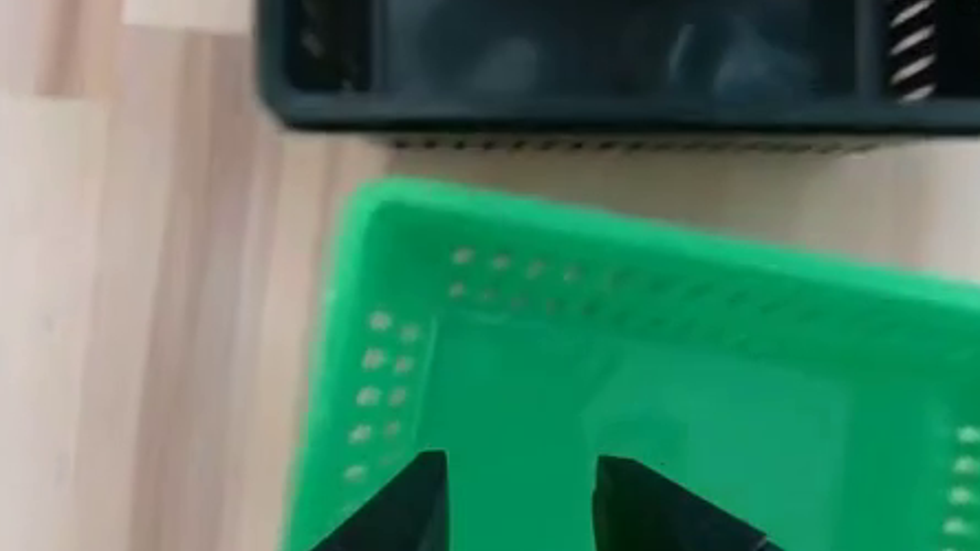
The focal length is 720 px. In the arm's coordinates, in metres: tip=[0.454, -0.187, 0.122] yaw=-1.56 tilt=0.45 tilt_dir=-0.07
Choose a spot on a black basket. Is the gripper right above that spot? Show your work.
Black basket: pixel (688, 42)
Spot straight below the gripper: (482, 449)
Error right in the picture ≈ 0.059 m
Error up in the picture ≈ 0.120 m
Picture right, in the arm's axes = (cos(yaw), sin(yaw)) = (cos(-1.56), sin(-1.56)) = (0.011, -1.000)
Picture up, in the arm's axes = (-sin(yaw), cos(yaw)) = (1.000, 0.011)
Move = error right · picture right + error up · picture up = 0.059 · (0.011, -1.000) + 0.120 · (1.000, 0.011) = (0.121, -0.058) m
Goal = tip + move = (0.454, -0.187) + (0.121, -0.058) = (0.575, -0.245) m
Length of the move = √(0.121² + (-0.058)²) = 0.134 m
Lined up (within 0.02 m)? 0.134 ≥ 0.02, so no
